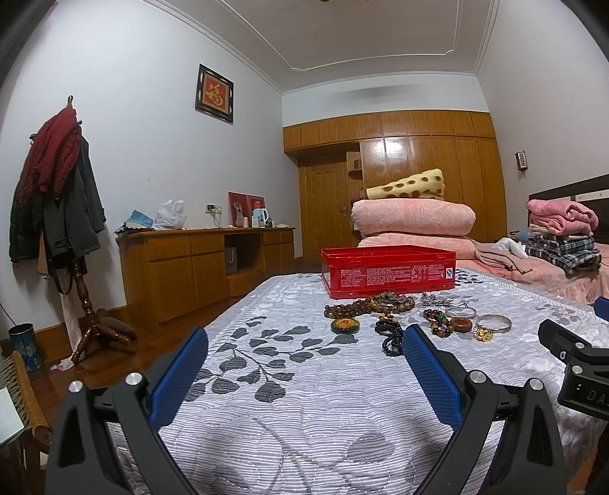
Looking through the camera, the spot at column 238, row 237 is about 95.8 in away.
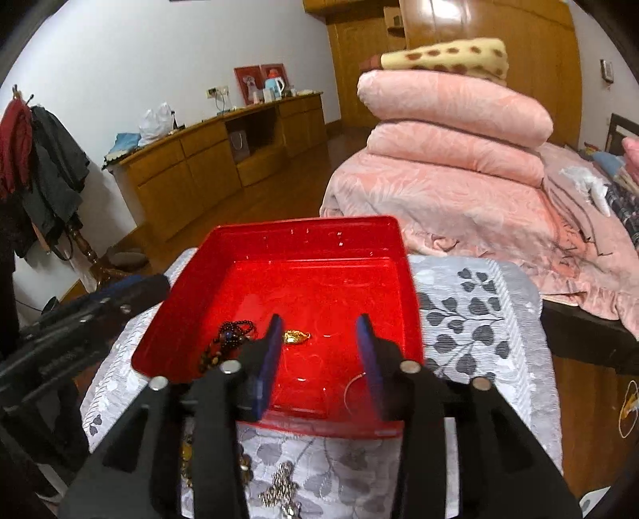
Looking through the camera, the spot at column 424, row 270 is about 11.5 in away.
